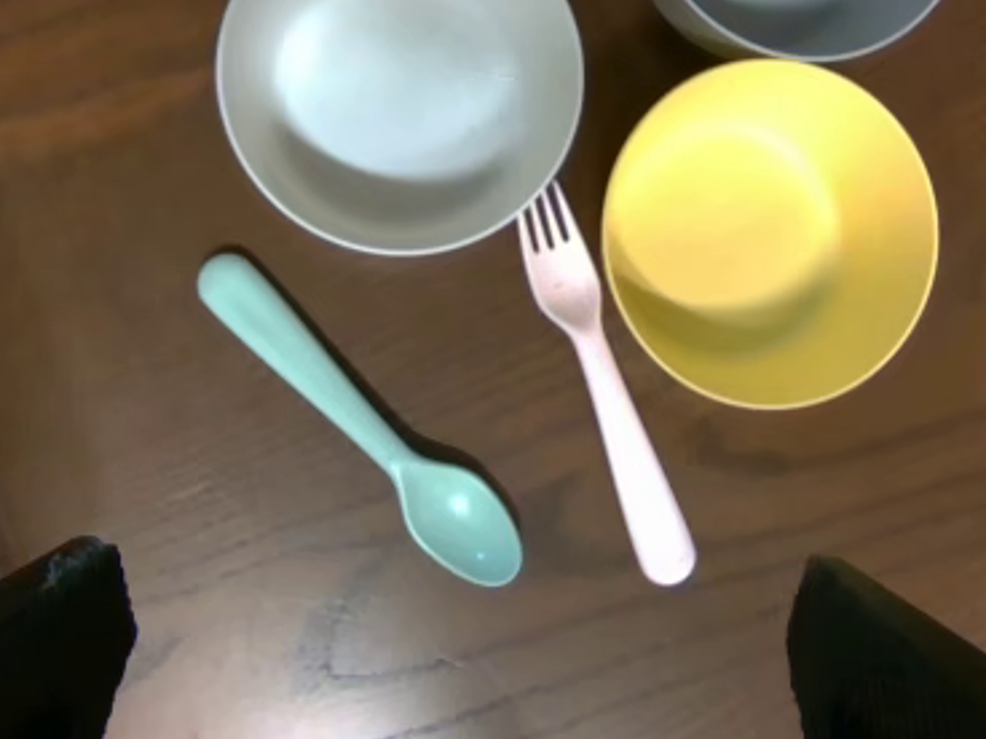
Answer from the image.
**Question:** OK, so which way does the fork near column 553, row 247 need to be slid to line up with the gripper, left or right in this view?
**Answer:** Left

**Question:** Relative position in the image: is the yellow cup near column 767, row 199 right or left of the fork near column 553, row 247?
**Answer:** Right

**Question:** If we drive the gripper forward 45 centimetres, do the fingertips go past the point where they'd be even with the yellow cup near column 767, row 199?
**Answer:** Yes

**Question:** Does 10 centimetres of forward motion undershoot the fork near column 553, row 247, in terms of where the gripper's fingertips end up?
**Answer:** Yes

